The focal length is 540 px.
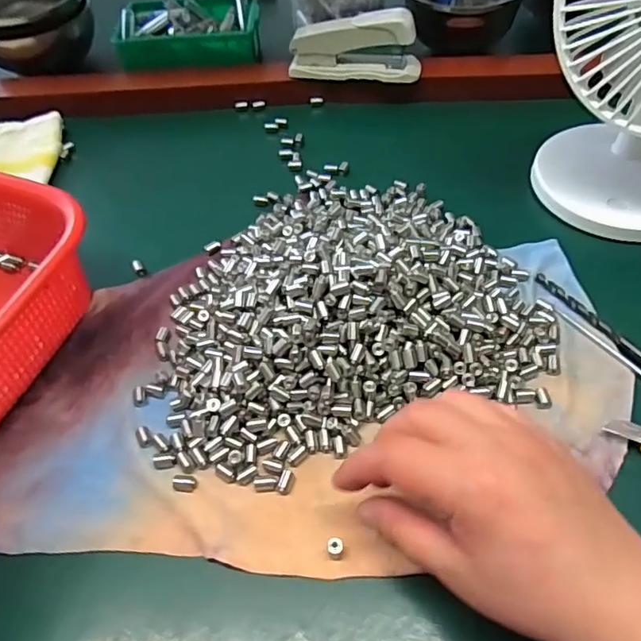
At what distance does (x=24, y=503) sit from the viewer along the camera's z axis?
303mm

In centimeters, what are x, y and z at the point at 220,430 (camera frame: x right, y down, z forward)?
(-5.8, 6.4, 31.2)

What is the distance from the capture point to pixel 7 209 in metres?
0.397

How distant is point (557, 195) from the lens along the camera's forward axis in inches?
16.70

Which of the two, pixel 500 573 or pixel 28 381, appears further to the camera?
pixel 28 381

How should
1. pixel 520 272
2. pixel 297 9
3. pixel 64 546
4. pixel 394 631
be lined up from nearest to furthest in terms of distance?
pixel 394 631 < pixel 64 546 < pixel 520 272 < pixel 297 9

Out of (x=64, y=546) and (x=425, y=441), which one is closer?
(x=425, y=441)

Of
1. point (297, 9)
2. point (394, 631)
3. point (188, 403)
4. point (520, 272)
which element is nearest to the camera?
point (394, 631)

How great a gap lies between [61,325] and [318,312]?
0.174 meters

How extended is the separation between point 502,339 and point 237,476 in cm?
18.5

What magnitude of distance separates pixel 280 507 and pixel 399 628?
0.084 m

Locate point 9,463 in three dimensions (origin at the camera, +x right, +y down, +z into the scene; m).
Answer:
(-0.183, 0.084, 0.318)

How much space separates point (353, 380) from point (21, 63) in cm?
52.7

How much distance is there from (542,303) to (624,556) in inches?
7.83

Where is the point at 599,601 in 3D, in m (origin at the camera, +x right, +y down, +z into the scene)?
(0.099, 0.100, 0.188)

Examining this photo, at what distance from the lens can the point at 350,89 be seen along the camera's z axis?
1.793 feet

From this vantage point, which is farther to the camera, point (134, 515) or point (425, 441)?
point (134, 515)

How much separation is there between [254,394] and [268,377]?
1.3cm

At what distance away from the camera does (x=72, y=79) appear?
0.627 m

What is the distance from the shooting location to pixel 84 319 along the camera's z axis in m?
0.385

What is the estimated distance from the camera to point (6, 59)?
0.575m

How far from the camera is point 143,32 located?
57.0cm

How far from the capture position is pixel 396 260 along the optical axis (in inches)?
13.85
